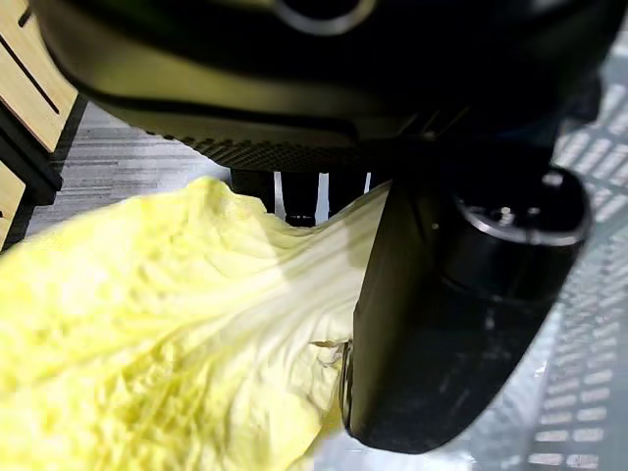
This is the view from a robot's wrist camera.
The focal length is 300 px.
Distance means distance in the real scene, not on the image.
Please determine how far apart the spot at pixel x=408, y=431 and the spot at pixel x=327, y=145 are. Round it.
7 cm
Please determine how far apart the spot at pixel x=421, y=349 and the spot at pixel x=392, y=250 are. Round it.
2 cm
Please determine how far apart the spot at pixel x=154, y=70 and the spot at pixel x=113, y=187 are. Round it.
98 cm
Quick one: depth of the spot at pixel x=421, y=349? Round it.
6 cm
